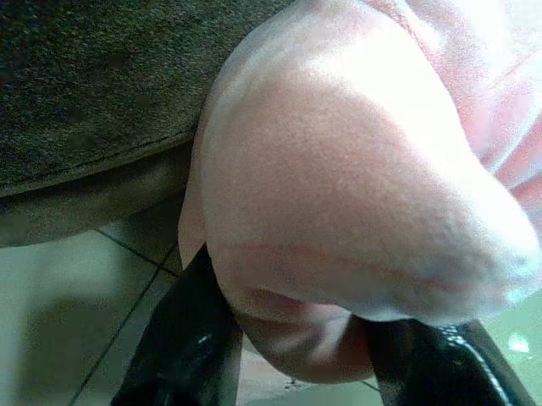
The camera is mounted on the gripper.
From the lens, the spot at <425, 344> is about 62mm away.
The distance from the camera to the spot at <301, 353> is 77mm.
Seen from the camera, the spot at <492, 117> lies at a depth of 79mm.
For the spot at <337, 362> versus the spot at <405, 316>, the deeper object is the spot at <337, 362>.
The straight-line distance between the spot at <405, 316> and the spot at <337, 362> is 29mm.
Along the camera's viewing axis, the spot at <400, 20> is 77mm out.
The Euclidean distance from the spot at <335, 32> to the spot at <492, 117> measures 42mm.
